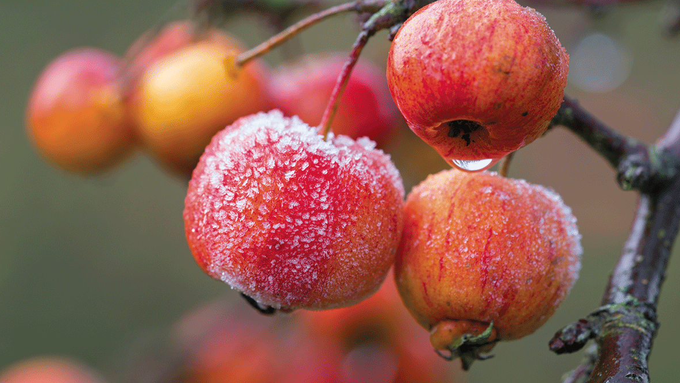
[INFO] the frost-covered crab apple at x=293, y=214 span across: 3 cm
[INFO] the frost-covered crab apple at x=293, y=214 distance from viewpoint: 12 cm
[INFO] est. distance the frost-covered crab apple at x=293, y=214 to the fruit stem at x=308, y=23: 3 cm
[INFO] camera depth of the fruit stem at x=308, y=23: 13 cm
